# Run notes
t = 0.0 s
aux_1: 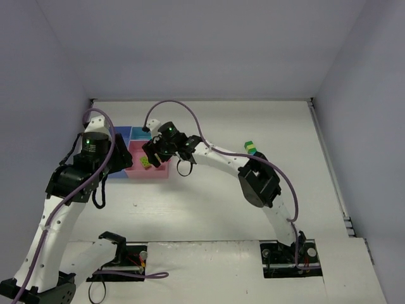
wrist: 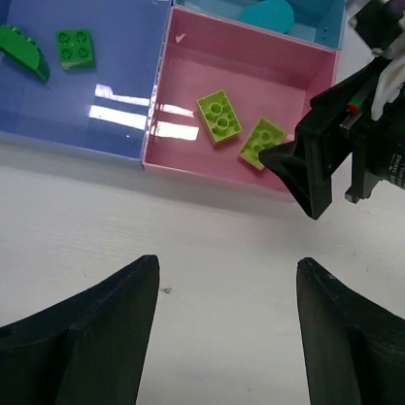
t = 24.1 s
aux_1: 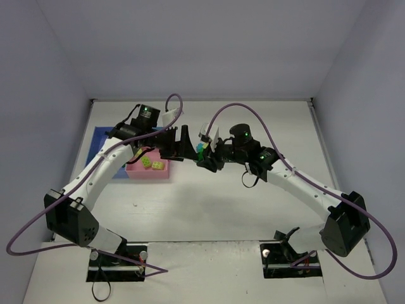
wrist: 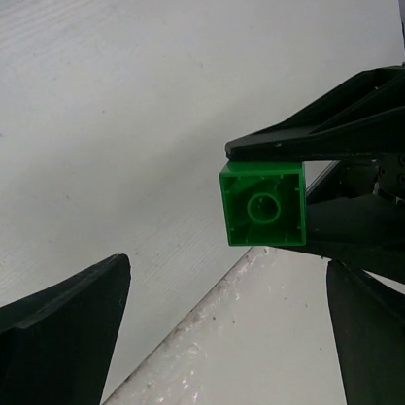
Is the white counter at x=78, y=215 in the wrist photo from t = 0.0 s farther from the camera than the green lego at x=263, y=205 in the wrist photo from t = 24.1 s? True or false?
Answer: True.
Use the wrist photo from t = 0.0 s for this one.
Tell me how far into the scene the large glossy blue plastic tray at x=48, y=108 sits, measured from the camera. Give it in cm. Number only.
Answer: 38.2
